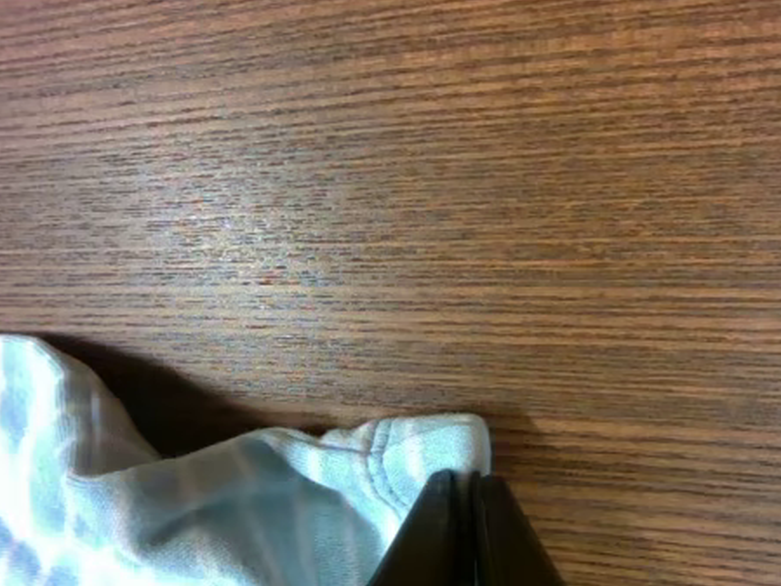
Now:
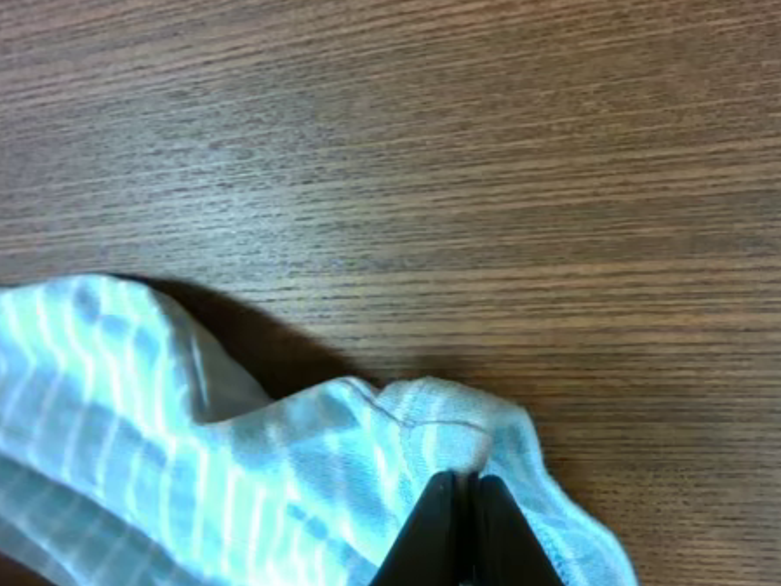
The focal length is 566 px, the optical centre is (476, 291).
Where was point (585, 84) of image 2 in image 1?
[622, 197]
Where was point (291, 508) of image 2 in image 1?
out of view
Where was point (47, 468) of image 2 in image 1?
out of view
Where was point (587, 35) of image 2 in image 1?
[628, 136]
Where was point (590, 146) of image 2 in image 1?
[624, 276]
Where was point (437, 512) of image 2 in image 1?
on the gripper
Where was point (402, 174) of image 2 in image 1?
[382, 286]
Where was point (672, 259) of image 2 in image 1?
[720, 429]
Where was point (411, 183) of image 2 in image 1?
[392, 298]
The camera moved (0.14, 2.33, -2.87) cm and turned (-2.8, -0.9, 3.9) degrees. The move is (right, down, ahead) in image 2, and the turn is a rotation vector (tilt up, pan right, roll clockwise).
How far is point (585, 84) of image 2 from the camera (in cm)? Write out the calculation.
Match in image 1: (622, 197)
Lens distortion: small
Corrected for the turn = (622, 197) rotated by (2.8, 0.9, -3.9) degrees = (625, 158)
Disparity in y = 158 - 84 = 74 px
Pixels from centre = 158 - 291 = -133 px
Depth = (focal length · move down - pixels from centre · move ahead) / disparity = (566 · 2.33 - (-133) · (-2.87)) / 74 = (1318.78 - 381.71) / 74 = 937.07 / 74 = 12.7 cm
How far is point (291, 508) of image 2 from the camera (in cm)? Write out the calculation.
Match in image 1: out of view, so can't triangulate
Depth by eye ≈ 15.2 cm
